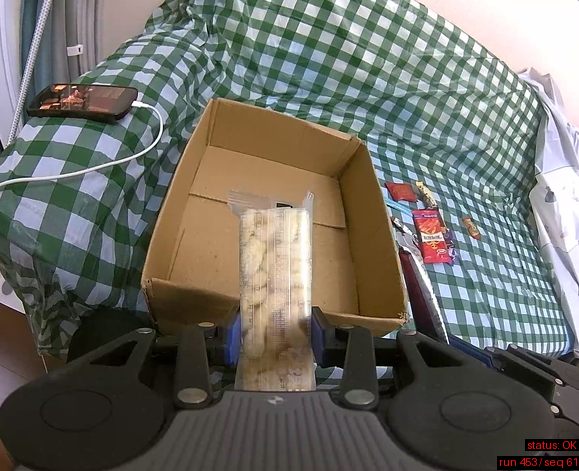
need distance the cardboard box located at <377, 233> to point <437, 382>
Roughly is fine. Approx. 35 centimeters.
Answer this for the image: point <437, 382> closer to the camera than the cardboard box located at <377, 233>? Yes.
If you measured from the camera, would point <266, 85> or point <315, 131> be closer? Point <315, 131>.
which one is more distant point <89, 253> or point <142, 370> Point <89, 253>.
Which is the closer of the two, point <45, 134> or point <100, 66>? Point <45, 134>.
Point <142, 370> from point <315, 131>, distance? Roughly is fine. Approx. 48 centimeters.
